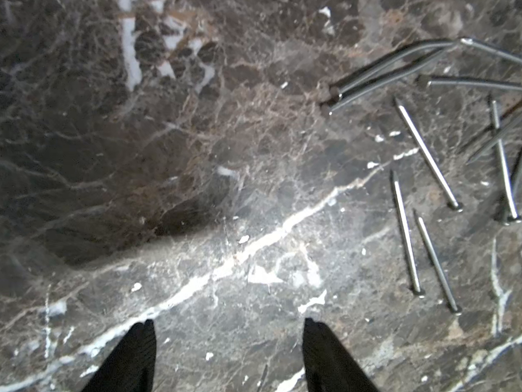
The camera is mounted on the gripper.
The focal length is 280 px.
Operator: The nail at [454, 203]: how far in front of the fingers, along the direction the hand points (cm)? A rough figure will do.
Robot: About 8 cm
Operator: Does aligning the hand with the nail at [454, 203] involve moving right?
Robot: Yes
